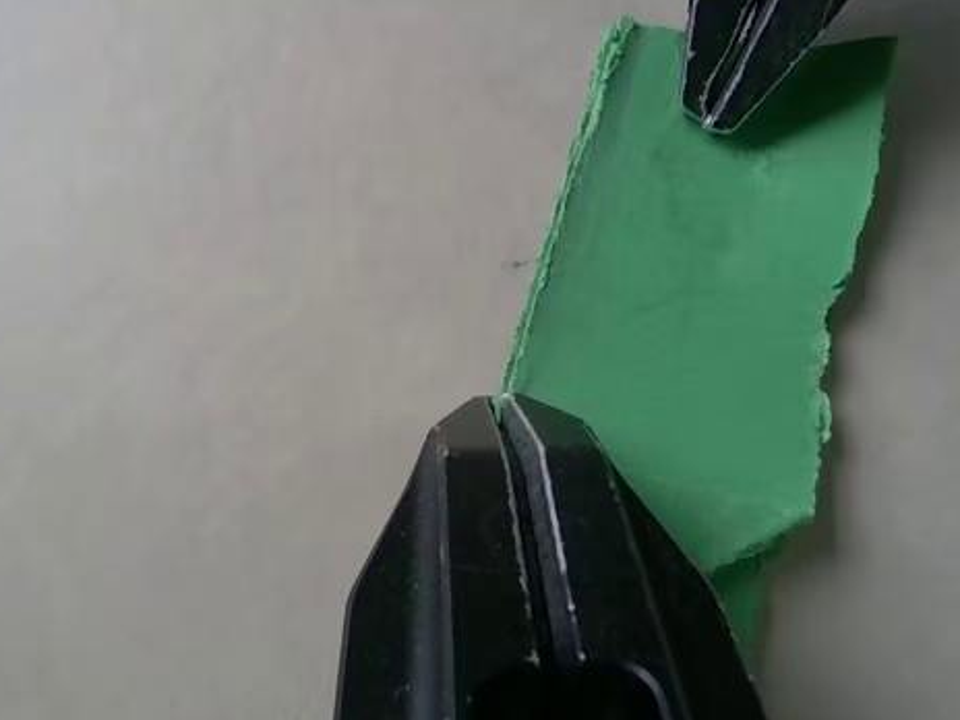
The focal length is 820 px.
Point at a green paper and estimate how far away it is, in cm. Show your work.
Location: (698, 247)
Edges: (533, 291), (828, 345)
Span in pixels = sqrt((828 - 533)**2 + (345 - 291)**2) = 300 px
Real span ~ 3.9 cm
Depth = focal length * real span / span in pixels = 820 * 3.9 / 300 = 10.7 cm
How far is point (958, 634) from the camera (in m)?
0.094
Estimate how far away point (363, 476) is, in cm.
10.5
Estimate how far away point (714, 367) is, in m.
0.106
